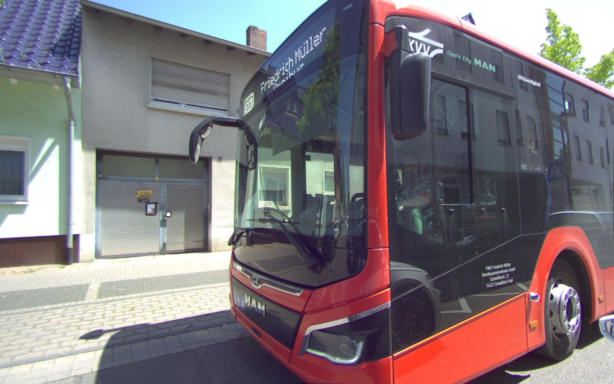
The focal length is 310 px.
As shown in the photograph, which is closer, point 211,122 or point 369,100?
point 369,100

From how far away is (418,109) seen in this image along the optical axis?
2.05 metres

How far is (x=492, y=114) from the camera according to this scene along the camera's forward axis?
8.51ft

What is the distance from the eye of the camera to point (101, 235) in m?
8.21

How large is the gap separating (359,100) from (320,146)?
683 mm

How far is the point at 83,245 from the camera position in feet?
25.3

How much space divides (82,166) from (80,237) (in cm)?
168

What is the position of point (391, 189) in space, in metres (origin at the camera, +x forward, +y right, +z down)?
(2.05, 0.53, -0.03)

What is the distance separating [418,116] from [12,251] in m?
8.96

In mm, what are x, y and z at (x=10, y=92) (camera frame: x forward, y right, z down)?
(7007, -6643, -2168)

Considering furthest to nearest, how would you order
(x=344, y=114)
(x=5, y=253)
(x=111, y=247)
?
(x=111, y=247) → (x=5, y=253) → (x=344, y=114)

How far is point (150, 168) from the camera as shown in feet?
28.9

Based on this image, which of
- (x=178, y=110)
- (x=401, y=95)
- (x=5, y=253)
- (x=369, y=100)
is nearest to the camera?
(x=401, y=95)

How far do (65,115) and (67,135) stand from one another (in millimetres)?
510

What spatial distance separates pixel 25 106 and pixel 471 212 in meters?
9.26

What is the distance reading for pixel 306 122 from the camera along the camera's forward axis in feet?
10.4

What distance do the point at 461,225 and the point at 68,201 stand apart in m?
8.55

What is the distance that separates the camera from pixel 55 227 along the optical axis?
24.2 ft

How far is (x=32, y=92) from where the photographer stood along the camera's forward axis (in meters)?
7.21

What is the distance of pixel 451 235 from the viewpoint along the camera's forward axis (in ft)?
8.84

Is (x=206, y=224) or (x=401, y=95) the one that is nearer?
(x=401, y=95)

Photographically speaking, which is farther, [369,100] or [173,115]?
[173,115]

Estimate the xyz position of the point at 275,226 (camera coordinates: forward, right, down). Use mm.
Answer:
(3385, -365, 336)
